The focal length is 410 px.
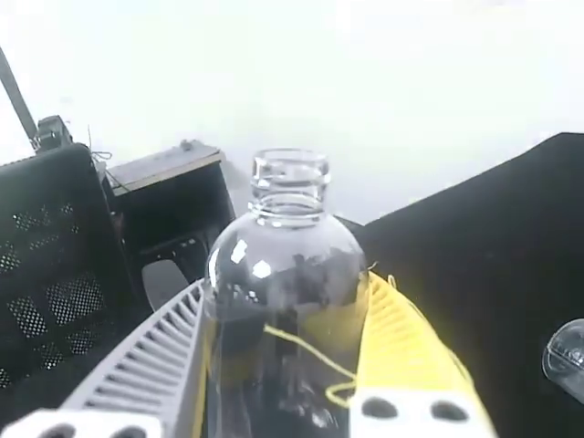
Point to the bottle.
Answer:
(286, 265)

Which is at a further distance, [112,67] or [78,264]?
[112,67]

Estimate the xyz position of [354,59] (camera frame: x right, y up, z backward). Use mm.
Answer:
(153, 323, -872)

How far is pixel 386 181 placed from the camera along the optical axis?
3.079 feet

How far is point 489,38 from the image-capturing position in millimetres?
647

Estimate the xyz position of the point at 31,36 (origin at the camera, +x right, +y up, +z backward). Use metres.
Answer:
(-0.682, 0.483, -1.133)

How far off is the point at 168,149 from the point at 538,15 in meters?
1.099

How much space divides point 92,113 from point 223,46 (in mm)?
449

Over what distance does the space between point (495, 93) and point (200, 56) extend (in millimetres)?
898

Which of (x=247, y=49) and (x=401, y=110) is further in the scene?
(x=247, y=49)

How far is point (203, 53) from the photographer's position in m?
1.267

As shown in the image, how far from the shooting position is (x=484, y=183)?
2.087 ft

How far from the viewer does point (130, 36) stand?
1.206m

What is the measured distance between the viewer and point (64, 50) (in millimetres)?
1174

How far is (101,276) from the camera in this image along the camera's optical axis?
0.403 meters

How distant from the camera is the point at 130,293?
16.72 inches

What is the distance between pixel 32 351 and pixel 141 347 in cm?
40.5

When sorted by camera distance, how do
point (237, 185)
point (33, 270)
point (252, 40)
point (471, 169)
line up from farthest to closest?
1. point (237, 185)
2. point (252, 40)
3. point (471, 169)
4. point (33, 270)
